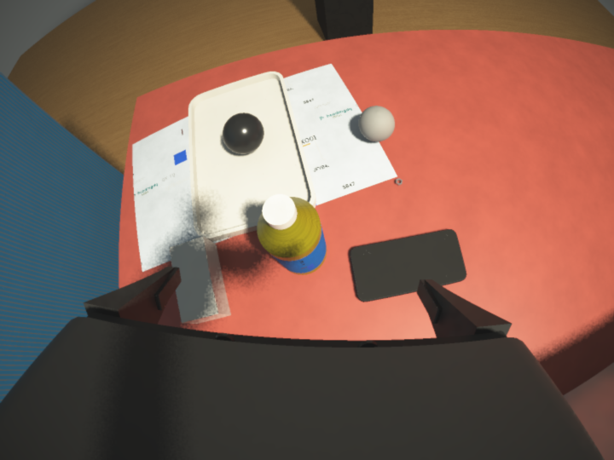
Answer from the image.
**Question:** Which lies at a shorter distance from the camera: the block near <199, 281> or the bottle near <292, 233>? Use a full sentence.
**Answer:** Between the block near <199, 281> and the bottle near <292, 233>, the one closer to the camera is the bottle.

**Question:** What is the true 3D distance from the phone near <406, 264> to the tray near <251, 175>? Use a full sentence.
**Answer:** The direct distance between the phone near <406, 264> and the tray near <251, 175> works out to 26.8 centimeters.

**Question:** Estimate the camera's range to the phone near <406, 264>. Use a full sentence.
**Answer:** The camera sees the phone near <406, 264> at a depth of 38.7 centimeters.

**Question:** What is the depth value of the spot at pixel <170, 155>? Use a full sentence.
**Answer:** The spot at pixel <170, 155> has a depth from the camera of 50.4 centimeters.

**Question:** What's the as-the-crow-flies distance from the spot at pixel <545, 238> to the bottle near <292, 233>? Use a full sentence.
**Answer:** From the spot at pixel <545, 238> to the bottle near <292, 233> it is 40.3 centimeters.

**Question:** Depth of the tray near <251, 175> from the viewer? Use a full sentence.
**Answer:** The estimated depth of the tray near <251, 175> from the camera is 46.2 centimeters.

**Question:** how far away is the ball near <376, 123> from the camera in this shot
Use a full sentence.
**Answer:** The depth of the ball near <376, 123> is 41.0 centimeters.

